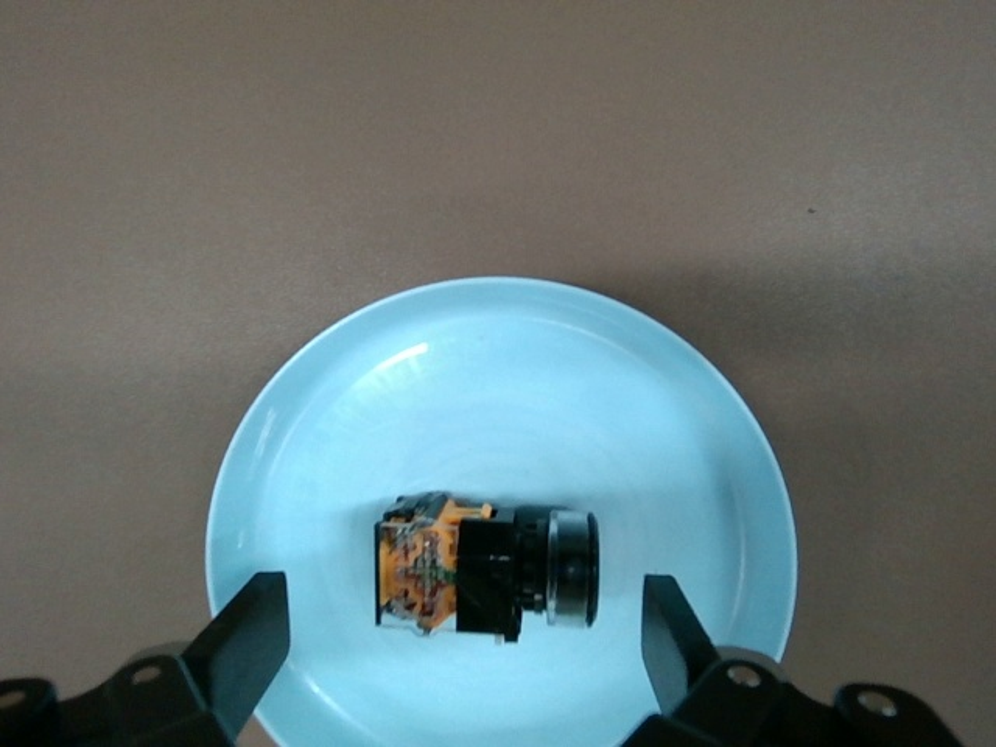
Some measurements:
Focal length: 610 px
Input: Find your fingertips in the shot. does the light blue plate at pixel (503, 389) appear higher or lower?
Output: Higher
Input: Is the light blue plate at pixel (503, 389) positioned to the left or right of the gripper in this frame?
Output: Right
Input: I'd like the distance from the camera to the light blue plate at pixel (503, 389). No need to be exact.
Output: Approximately 0.19 meters
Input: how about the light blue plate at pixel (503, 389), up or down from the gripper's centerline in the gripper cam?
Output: Up
